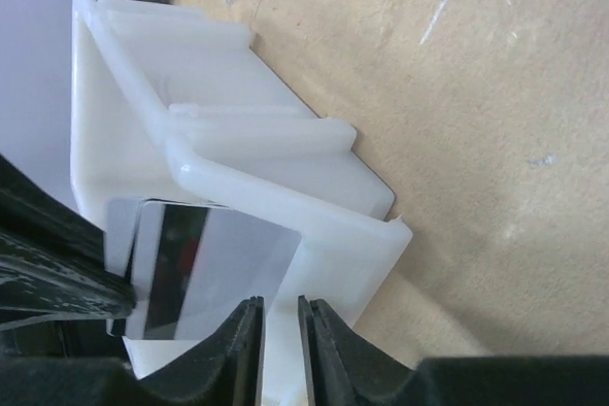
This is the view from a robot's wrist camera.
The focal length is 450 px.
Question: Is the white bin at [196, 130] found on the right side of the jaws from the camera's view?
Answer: No.

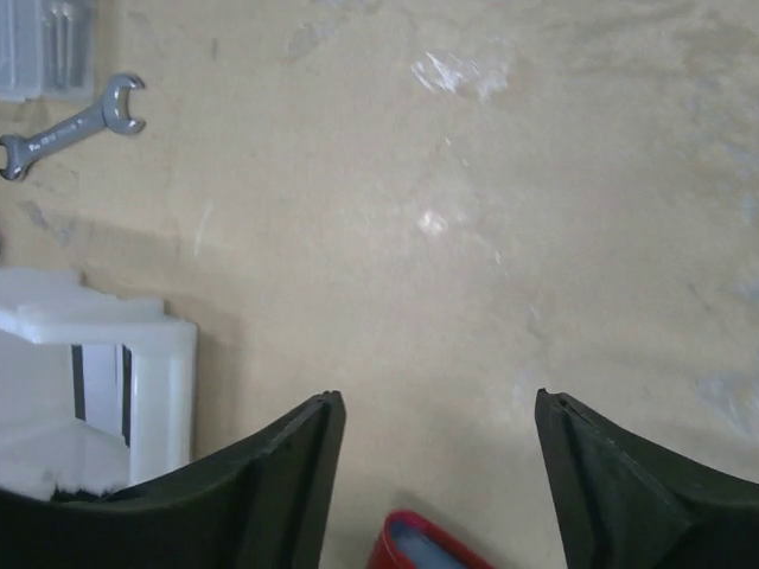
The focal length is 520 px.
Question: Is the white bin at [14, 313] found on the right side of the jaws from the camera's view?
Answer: No.

